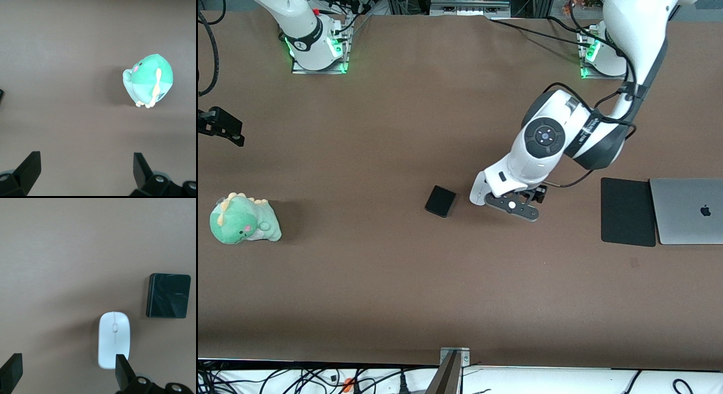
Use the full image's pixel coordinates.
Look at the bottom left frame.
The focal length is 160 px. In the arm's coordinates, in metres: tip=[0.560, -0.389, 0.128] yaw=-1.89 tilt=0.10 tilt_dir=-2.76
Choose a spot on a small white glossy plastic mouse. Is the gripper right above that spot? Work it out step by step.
Small white glossy plastic mouse: at (113, 339)
Spot straight below the gripper: (69, 319)
Gap right in the image: about 0.081 m
Gap up in the image: about -0.034 m
Image right, in the arm's axes = (cos(yaw), sin(yaw)) = (cos(-1.89), sin(-1.89)) = (-0.314, -0.949)
Image up, in the arm's axes = (-sin(yaw), cos(yaw)) = (0.949, -0.314)
Move = gap right * image right + gap up * image up = 0.081 * (-0.314, -0.949) + (-0.034) * (0.949, -0.314) = (-0.058, -0.066) m
Goal = tip + move = (0.560, -0.389) + (-0.058, -0.066) = (0.502, -0.455) m
Length of the move = sqrt((-0.058)^2 + (-0.066)^2) = 0.088 m
Lined up (within 0.02 m)? 0.088 >= 0.02, so no
